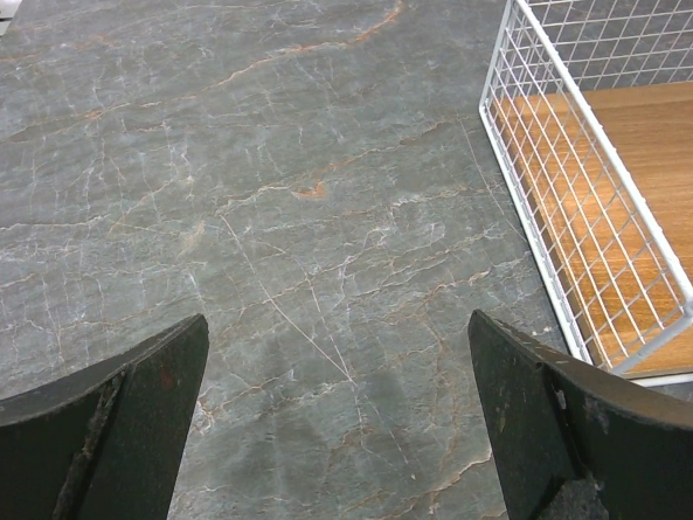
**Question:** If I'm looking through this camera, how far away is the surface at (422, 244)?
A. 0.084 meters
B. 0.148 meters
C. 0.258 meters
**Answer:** C.

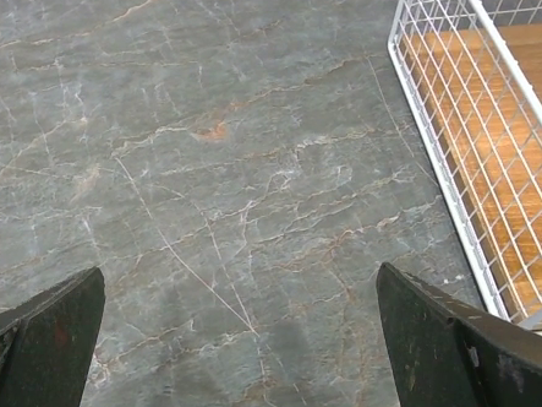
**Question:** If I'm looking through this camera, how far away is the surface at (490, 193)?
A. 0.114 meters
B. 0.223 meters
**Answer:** B.

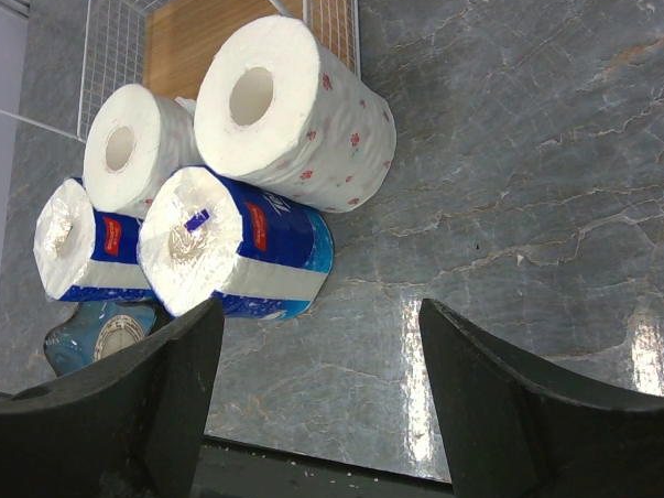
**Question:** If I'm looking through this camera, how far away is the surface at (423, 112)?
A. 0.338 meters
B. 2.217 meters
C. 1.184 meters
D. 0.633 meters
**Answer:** A.

